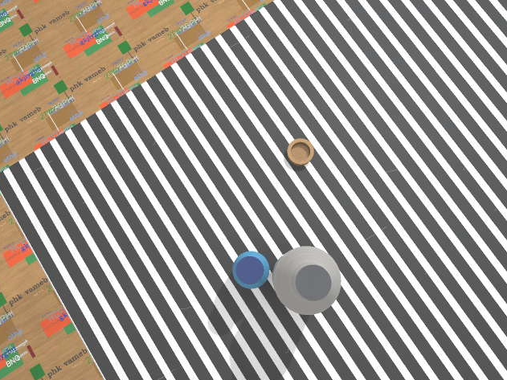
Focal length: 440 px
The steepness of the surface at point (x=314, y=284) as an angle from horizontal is 0°.
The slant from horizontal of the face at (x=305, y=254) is 64°.
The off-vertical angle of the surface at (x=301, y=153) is 90°.
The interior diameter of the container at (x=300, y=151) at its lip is 1.0 inches.
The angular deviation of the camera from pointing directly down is 10°.
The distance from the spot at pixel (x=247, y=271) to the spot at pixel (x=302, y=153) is 7.8 inches.
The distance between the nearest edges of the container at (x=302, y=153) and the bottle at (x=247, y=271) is 5.1 inches.
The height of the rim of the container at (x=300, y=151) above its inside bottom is 0.4 inches.
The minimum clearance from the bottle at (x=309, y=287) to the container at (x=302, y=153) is 4.4 inches.
